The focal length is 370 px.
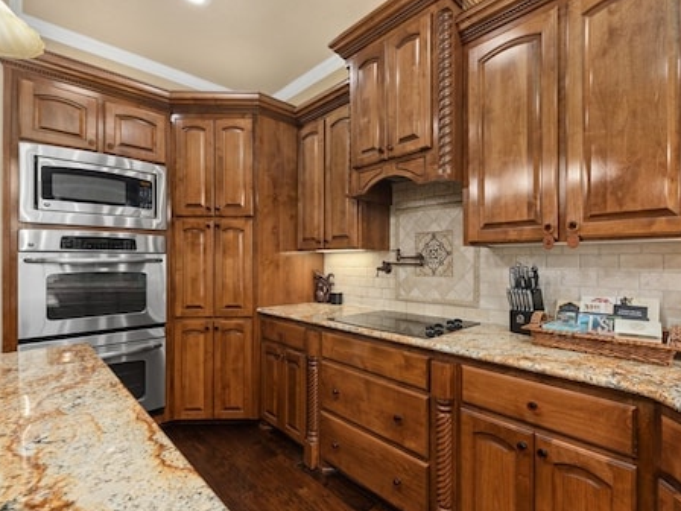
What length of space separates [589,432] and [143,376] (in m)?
2.83

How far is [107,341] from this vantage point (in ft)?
8.85

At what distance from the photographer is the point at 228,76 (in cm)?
365

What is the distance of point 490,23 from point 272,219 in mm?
1998

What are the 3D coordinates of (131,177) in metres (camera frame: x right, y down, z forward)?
(-1.48, -0.56, 2.80)

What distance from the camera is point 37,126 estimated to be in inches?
99.1

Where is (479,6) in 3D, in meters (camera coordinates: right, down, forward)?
(0.66, -1.17, 1.71)

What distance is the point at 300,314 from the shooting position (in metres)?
2.56

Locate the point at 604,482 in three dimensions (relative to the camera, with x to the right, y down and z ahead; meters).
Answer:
(0.84, 0.72, 1.09)

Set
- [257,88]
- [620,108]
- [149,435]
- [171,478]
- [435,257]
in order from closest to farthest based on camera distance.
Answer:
[171,478] → [149,435] → [620,108] → [435,257] → [257,88]

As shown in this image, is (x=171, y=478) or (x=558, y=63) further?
(x=558, y=63)

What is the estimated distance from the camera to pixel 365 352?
1.92m

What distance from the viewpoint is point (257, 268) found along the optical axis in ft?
9.71

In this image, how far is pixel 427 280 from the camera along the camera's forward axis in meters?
2.41

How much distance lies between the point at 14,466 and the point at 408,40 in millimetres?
2176

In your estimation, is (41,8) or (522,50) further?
(41,8)

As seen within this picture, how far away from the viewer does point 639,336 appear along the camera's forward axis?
4.07 feet

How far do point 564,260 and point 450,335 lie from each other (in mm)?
682

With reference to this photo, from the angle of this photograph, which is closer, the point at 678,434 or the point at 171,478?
the point at 171,478

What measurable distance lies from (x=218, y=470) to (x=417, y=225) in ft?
6.59

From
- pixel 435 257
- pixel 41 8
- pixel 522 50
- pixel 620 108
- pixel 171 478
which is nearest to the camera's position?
pixel 171 478

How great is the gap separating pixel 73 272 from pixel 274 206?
1.41 m

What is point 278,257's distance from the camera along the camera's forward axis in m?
3.09
